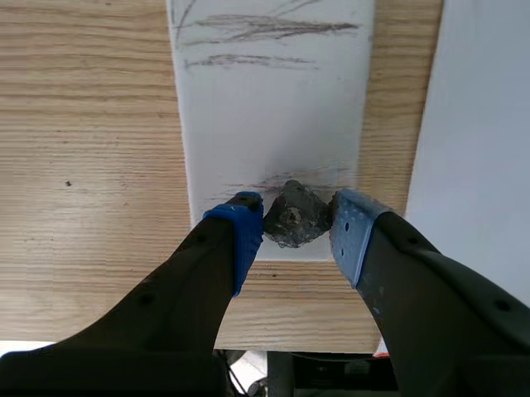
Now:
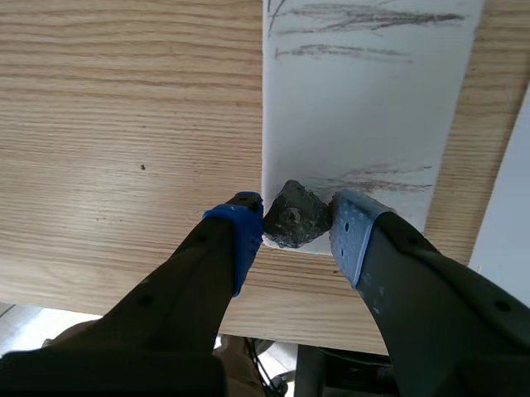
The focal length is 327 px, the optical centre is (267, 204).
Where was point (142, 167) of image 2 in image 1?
[68, 184]
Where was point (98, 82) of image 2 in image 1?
[10, 97]
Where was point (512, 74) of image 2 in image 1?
[413, 77]
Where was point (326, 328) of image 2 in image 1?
[273, 333]
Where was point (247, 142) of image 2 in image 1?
[173, 153]
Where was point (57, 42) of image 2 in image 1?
out of view
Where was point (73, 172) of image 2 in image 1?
out of view
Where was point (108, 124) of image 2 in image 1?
[27, 141]
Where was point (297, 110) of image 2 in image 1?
[214, 119]
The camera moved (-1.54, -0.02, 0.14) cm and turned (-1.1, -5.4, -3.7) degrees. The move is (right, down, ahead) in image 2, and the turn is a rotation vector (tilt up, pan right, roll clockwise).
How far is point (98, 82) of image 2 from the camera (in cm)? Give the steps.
Match in image 1: (10, 97)
Lens distortion: small
Without the rotation = (10, 97) rotated by (1.1, 5.4, 3.7) degrees = (62, 83)
Parallax in x = 62 - 98 = -36 px
Pixels from centre = 62 - 267 = -205 px
Depth = (focal length × move right - pixels from centre × move ahead) / parallax = (327 × (-1.54) - (-205) × 0.14) / (-36) = (-503.58 - (-28.7)) / (-36) = -474.88 / (-36) = 13.2 cm
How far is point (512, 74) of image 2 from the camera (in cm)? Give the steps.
Match in image 1: (413, 77)
Lens distortion: small
Without the rotation = (413, 77) rotated by (1.1, 5.4, 3.7) degrees = (462, 74)
Parallax in x = 462 - 512 = -50 px
Pixels from centre = 462 - 267 = 195 px
Depth = (focal length × move right - pixels from centre × move ahead) / parallax = (327 × (-1.54) - 195 × 0.14) / (-50) = (-503.58 - 27.3) / (-50) = -530.88 / (-50) = 10.6 cm
